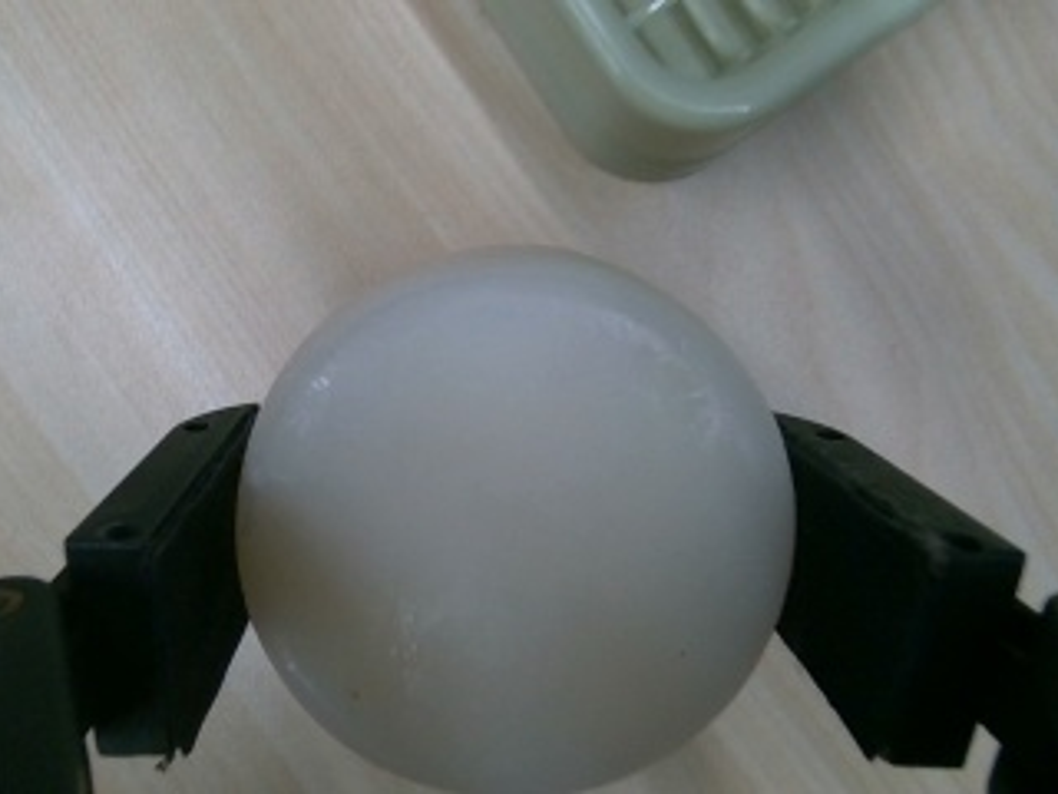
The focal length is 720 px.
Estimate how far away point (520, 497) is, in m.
0.07
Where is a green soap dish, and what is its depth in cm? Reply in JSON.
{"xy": [659, 74], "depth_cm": 11.0}
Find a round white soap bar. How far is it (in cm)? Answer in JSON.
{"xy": [520, 501], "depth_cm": 7.4}
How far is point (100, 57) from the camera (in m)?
0.14
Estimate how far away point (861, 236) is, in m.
0.14
